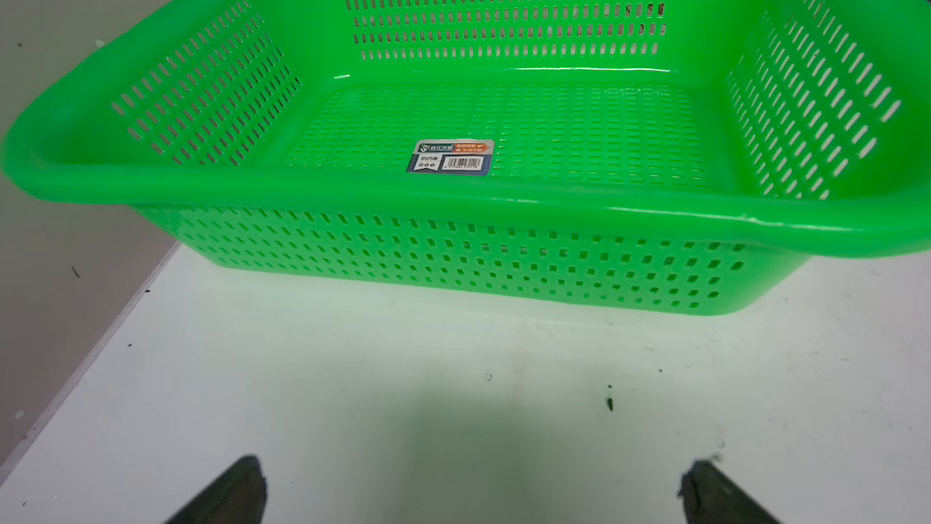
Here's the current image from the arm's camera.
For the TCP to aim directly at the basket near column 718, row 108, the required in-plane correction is 6.2 inches to the right and 1.4 inches up.
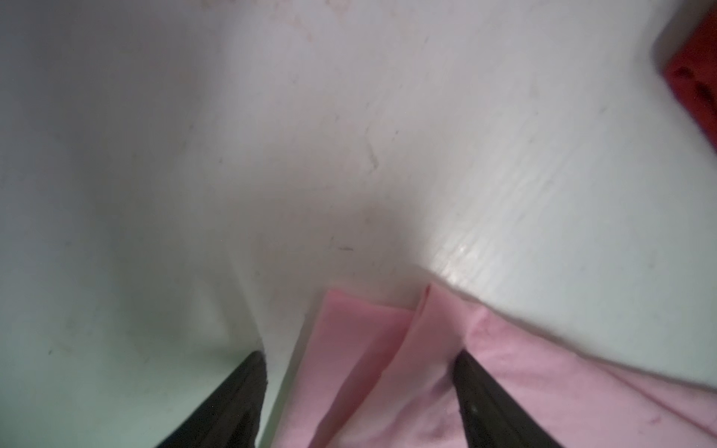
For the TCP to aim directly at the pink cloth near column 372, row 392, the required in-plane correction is 0.2 inches to the right and 0.3 inches down.
